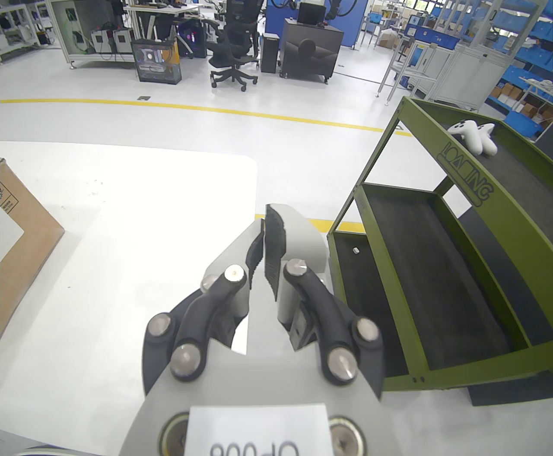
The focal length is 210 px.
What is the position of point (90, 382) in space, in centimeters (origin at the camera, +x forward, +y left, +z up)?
(24.2, 22.5, -20.8)

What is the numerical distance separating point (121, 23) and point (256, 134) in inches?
105.81

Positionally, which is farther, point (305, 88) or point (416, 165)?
point (305, 88)

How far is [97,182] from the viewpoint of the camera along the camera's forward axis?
0.438 metres

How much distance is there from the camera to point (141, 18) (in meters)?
2.153

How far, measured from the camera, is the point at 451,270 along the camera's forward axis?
0.625 meters

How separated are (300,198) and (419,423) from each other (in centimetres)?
122.4

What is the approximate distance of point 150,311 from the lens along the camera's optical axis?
30.6 centimetres

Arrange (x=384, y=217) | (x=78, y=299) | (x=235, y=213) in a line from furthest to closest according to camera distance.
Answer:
1. (x=384, y=217)
2. (x=235, y=213)
3. (x=78, y=299)

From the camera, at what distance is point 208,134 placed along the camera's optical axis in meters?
1.731

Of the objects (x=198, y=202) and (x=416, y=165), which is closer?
(x=198, y=202)

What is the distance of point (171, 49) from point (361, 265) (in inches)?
103.88

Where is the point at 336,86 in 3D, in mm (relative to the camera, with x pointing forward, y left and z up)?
(3034, -1025, 2003)

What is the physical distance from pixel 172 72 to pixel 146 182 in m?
2.392

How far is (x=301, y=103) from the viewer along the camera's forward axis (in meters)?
2.444

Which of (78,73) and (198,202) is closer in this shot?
(198,202)

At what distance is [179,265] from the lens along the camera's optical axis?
358 millimetres

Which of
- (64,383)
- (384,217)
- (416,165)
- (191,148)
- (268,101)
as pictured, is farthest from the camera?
(268,101)

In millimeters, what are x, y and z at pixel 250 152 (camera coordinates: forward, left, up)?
(1653, 147, 532)

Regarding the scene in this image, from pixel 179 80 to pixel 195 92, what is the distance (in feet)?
1.197

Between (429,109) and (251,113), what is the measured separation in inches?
71.89

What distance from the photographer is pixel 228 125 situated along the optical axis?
186.6 cm

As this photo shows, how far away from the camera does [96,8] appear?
226.0cm
